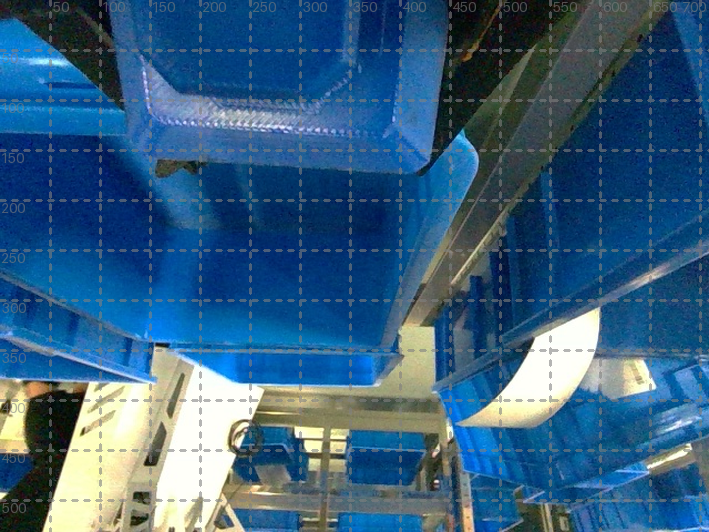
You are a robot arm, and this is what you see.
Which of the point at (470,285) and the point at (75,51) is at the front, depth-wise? point at (75,51)
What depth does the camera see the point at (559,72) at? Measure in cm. 32.3
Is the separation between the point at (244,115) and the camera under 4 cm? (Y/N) N
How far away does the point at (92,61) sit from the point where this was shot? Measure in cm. 6.3
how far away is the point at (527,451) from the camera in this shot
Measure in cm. 57.9
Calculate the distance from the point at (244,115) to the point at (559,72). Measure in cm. 33.3
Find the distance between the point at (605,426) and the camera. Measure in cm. 54.1
